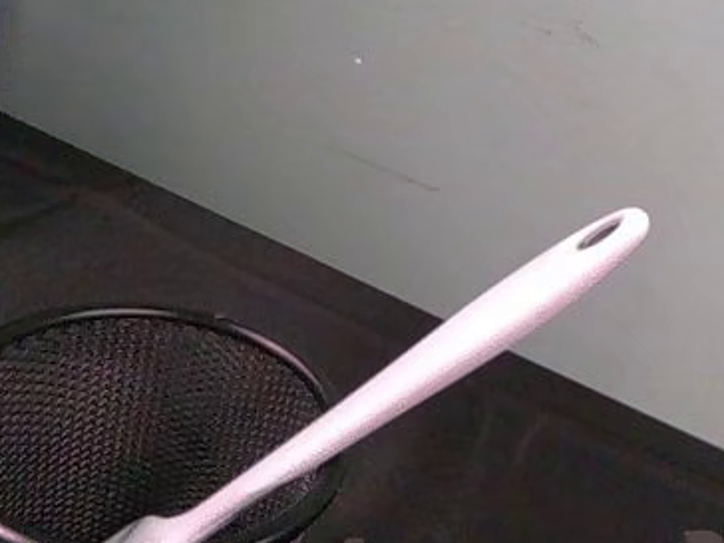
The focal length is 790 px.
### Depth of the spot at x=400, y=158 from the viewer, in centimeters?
76.7

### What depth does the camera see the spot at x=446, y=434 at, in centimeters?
36.6

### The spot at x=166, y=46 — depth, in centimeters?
83.7

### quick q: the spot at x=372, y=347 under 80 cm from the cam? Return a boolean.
true

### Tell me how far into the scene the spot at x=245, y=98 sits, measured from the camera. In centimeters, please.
81.7

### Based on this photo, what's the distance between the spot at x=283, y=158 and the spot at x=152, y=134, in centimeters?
16.1

